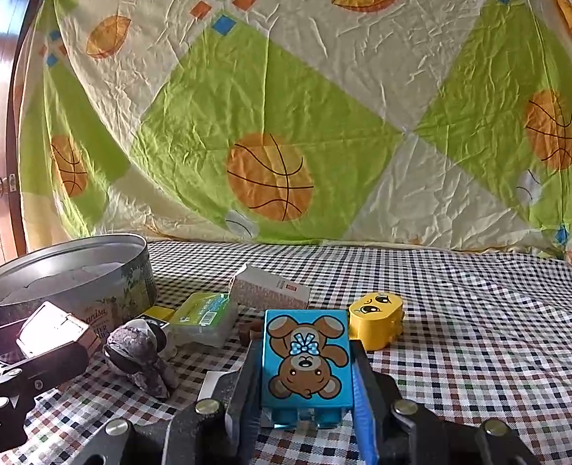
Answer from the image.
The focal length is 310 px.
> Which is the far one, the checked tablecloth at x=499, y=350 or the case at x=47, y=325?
The checked tablecloth is further away.
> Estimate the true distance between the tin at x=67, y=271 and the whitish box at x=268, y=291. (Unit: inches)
They're about 14.5 in apart.
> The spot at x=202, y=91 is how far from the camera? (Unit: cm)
50.6 cm from the camera.
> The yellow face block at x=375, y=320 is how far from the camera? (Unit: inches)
Depth: 9.1 in.
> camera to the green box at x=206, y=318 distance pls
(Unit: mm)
I'd estimate 250 mm.
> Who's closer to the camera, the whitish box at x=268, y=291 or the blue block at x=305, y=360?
Closer: the blue block
